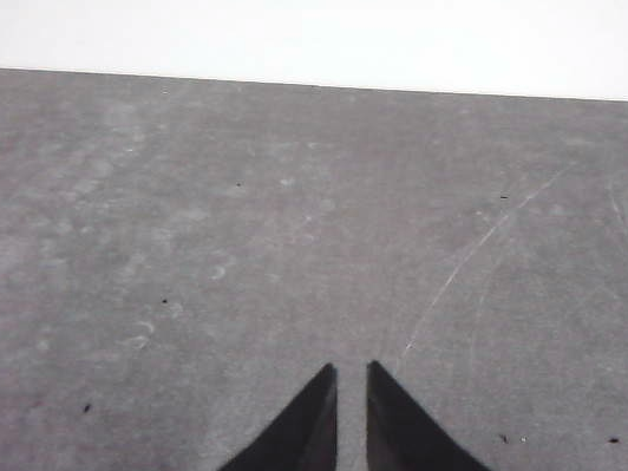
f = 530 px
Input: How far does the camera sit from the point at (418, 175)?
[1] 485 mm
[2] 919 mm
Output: [1]
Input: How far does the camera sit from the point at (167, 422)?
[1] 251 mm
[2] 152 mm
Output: [1]
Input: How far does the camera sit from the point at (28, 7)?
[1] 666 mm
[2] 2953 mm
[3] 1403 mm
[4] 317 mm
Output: [1]
